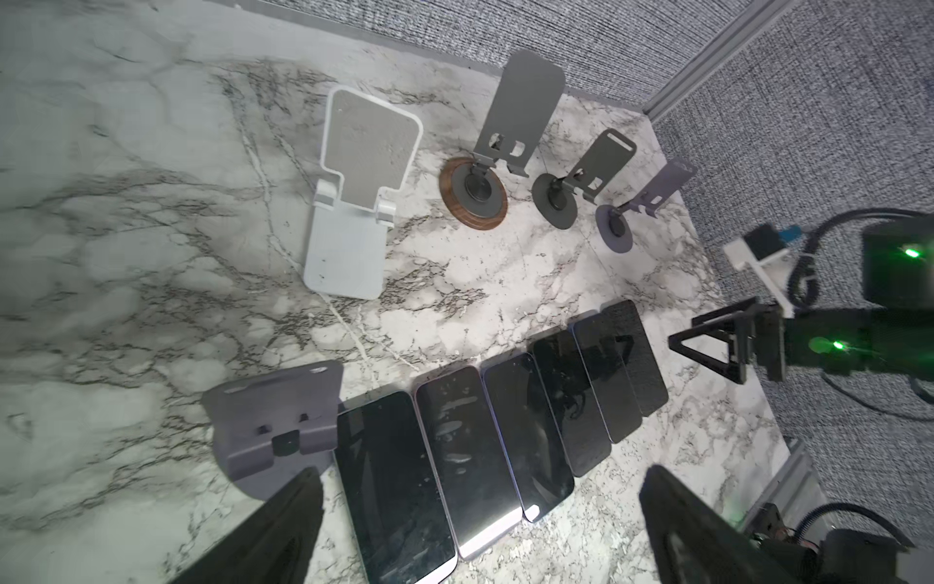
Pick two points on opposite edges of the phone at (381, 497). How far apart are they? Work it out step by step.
True size ≈ 7.0 cm
Edge pixels: (347, 507), (435, 482)
Apparent size = √((435 − 347)² + (507 − 482)²) = 91 px
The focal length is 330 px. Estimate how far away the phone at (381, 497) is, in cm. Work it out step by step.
Depth = focal length × true size / apparent size = 330 × 7.0 / 91 = 25.4 cm
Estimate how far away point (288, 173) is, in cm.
30.6
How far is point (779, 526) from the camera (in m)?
0.507
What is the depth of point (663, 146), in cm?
78.4
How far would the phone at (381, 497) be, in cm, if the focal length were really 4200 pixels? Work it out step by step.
Depth = focal length × true size / apparent size = 4200 × 7.0 / 91 = 323.1 cm
